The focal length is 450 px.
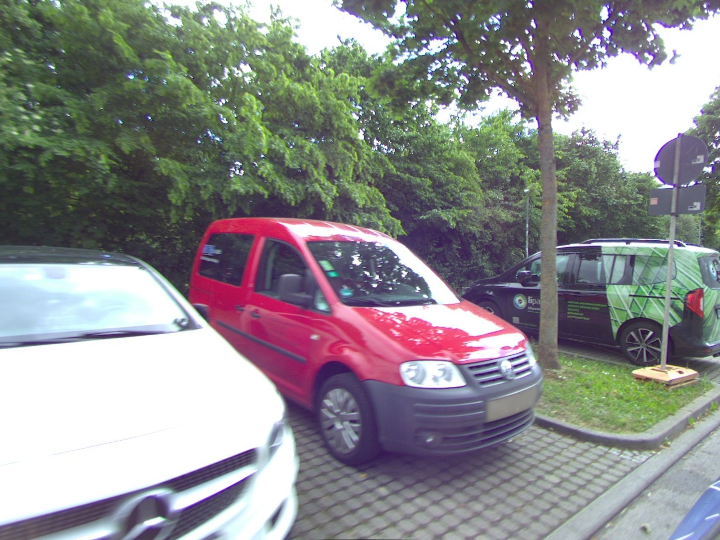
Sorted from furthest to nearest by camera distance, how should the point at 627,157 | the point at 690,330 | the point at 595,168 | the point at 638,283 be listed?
the point at 627,157, the point at 595,168, the point at 638,283, the point at 690,330

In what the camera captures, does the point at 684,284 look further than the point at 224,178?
No

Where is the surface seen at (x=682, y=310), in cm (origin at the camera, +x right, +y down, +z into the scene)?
(452, 55, 620)

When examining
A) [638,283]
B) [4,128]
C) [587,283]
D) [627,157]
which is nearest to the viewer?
[638,283]

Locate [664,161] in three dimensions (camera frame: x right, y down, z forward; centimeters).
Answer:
(383, -131, 555)

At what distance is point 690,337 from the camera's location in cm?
608

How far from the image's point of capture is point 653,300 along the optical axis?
647 centimetres

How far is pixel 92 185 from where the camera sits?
8683mm

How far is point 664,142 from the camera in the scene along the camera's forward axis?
5.57 metres

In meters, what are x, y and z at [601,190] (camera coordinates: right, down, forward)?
(10.75, -3.42, 19.69)

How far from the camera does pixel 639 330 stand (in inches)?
258

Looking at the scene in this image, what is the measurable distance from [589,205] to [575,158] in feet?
7.54

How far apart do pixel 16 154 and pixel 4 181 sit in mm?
600

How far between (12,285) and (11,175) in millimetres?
5837

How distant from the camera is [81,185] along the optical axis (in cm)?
907

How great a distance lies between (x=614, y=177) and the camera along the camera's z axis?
20421mm

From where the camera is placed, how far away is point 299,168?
10.2 metres

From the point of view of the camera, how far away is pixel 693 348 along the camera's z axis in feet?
20.0

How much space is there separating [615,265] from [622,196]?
15.0 metres

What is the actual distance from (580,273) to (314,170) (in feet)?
18.6

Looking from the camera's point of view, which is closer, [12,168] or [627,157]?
[12,168]

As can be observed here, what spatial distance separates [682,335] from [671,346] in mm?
211

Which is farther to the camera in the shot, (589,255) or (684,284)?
(589,255)
